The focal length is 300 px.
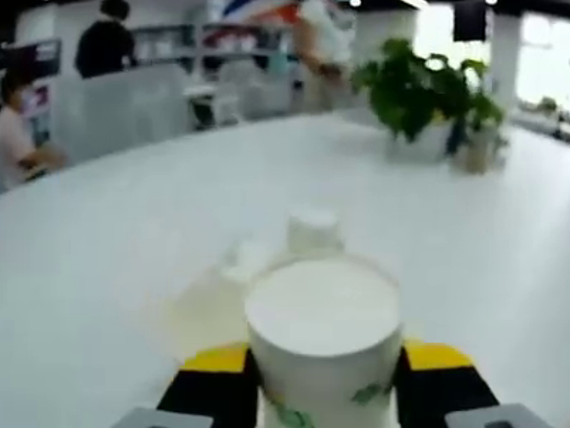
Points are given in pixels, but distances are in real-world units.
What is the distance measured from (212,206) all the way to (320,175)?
0.231 m

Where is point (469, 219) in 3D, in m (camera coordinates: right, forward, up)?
(0.303, 0.434, -0.009)

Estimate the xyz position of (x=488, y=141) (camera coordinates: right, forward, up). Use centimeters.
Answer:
(48.4, 59.6, 17.8)

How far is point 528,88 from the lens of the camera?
11.067ft

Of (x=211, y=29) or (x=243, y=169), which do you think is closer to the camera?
(x=243, y=169)

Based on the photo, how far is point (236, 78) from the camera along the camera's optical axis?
99.46 inches

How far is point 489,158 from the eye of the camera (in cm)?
61.9

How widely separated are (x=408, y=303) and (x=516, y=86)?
5.295m

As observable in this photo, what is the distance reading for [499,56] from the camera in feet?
11.752

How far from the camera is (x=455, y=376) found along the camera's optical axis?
2.74 inches

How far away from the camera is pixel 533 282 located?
283mm

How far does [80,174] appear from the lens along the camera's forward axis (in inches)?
27.22

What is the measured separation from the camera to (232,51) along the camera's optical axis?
4638 millimetres

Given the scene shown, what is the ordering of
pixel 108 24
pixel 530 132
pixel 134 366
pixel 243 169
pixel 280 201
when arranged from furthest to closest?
pixel 108 24 > pixel 530 132 > pixel 243 169 > pixel 280 201 > pixel 134 366

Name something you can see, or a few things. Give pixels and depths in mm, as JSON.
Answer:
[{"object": "upside-down cup", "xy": [312, 232], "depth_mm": 269}, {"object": "white table", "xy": [74, 263], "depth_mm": 348}, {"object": "upright white paper cup", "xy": [323, 341], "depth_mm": 76}, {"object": "plant", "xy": [421, 93], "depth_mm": 578}]

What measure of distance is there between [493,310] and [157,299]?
0.365m

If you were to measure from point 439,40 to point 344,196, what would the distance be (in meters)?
5.393

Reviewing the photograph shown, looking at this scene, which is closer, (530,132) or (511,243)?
(511,243)
